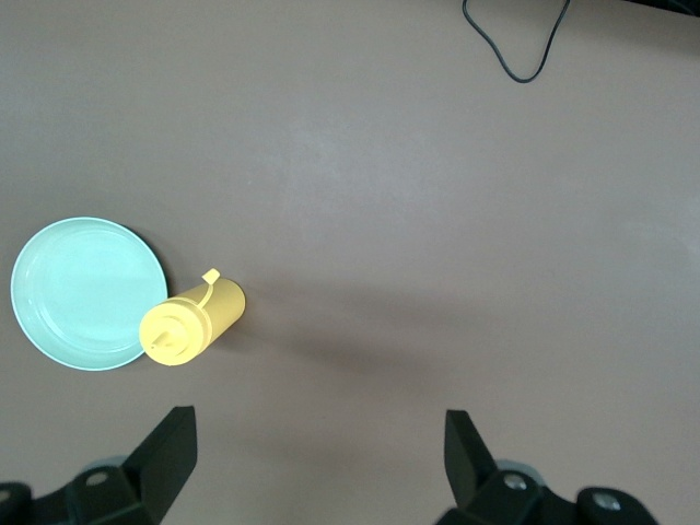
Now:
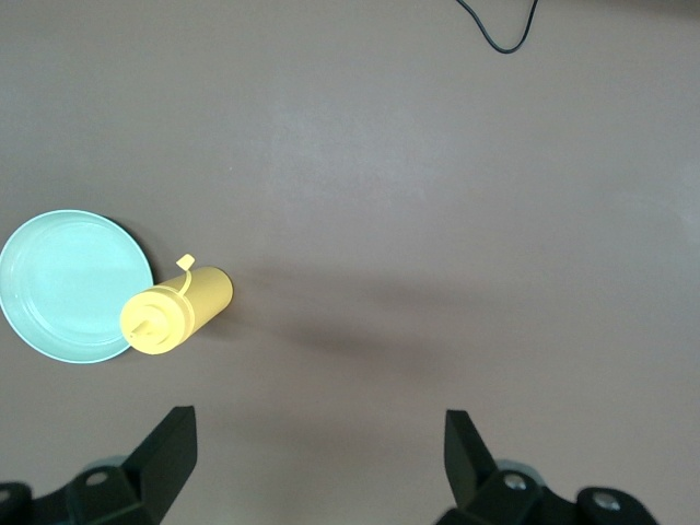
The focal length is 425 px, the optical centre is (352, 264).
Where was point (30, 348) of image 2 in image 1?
[40, 353]
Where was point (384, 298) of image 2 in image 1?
[395, 315]
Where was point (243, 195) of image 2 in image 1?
[260, 209]
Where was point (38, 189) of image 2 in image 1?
[58, 196]
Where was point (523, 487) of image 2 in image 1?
on the gripper
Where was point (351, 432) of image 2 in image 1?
[357, 448]
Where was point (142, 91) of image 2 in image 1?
[166, 104]
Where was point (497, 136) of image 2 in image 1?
[511, 161]
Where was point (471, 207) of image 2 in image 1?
[484, 229]
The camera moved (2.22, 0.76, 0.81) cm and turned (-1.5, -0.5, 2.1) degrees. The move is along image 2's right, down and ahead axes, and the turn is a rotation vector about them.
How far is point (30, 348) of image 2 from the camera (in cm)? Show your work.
Same point in image 1: (40, 353)
Lens distortion: small
With the camera's turn undone = (40, 353) rotated by (1.5, 0.5, -2.1) degrees = (51, 352)
Parallax in x = 51 - 30 = 21 px
Pixels from centre = 51 - 352 = -301 px
Depth = (focal length * move right - pixels from centre * move ahead) / parallax = (425 * 2.22 - (-301) * 0.81) / 21 = (943.5 - (-243.81)) / 21 = 1187.31 / 21 = 56.5 cm
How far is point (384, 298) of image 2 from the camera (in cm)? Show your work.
Same point in image 1: (395, 315)
Lens distortion: small
With the camera's turn undone = (395, 315) rotated by (1.5, 0.5, -2.1) degrees = (400, 302)
Parallax in x = 400 - 384 = 16 px
Pixels from centre = 400 - 352 = 48 px
Depth = (focal length * move right - pixels from centre * move ahead) / parallax = (425 * 2.22 - 48 * 0.81) / 16 = (943.5 - 38.88) / 16 = 904.62 / 16 = 56.5 cm
